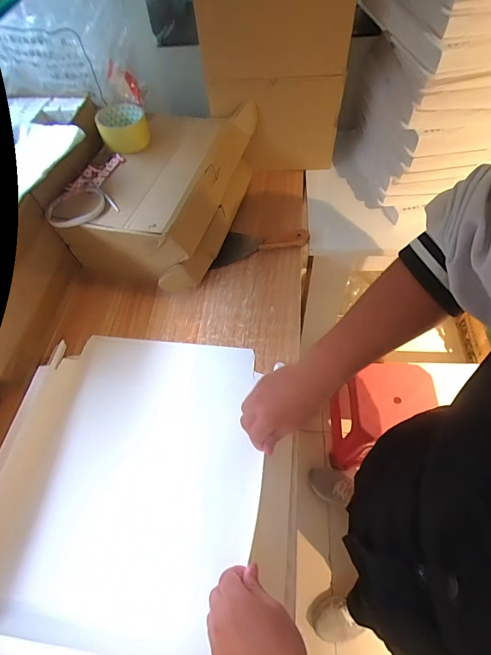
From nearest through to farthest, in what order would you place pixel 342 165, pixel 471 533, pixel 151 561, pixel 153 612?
pixel 471 533 → pixel 153 612 → pixel 151 561 → pixel 342 165

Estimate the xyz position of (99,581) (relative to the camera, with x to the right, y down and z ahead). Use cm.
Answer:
(-17.1, 29.8, 40.3)

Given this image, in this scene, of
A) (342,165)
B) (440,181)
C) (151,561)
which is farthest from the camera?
(342,165)

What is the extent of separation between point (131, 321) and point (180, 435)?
0.199 metres

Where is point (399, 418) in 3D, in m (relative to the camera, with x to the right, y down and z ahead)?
(0.440, 0.259, 0.982)

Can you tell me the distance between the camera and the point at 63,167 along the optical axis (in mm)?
552

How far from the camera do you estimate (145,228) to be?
1.608ft

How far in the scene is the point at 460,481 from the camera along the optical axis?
34.7cm

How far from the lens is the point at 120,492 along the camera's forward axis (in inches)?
18.85

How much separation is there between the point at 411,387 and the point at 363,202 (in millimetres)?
608

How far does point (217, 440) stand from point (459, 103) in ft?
1.997

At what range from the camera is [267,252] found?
2.025 feet

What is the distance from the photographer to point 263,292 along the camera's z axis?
22.66 inches

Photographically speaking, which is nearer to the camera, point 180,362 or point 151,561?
point 151,561

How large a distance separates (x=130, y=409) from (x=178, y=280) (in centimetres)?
21.5

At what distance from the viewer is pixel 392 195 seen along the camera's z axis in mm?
623

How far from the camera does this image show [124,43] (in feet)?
1.761

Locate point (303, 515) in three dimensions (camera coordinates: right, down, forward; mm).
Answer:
(192, 616, 1128)

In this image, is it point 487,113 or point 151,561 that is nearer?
point 151,561

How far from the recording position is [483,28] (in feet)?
1.434

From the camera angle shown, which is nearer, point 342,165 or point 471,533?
point 471,533

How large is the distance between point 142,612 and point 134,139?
65.9 cm

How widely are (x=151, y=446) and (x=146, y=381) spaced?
0.098 meters
